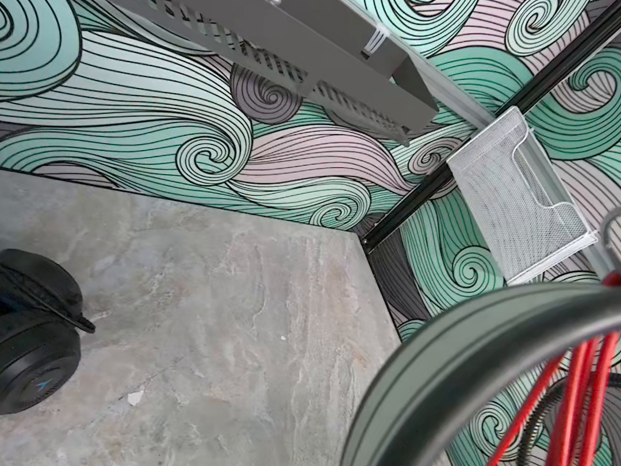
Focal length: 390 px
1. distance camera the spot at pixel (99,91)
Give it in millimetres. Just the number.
553
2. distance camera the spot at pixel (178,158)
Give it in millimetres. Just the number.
668
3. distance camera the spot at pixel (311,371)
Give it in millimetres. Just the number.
650
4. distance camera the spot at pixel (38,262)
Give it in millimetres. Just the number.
418
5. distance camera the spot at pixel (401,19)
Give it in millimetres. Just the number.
586
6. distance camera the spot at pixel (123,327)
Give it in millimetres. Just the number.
522
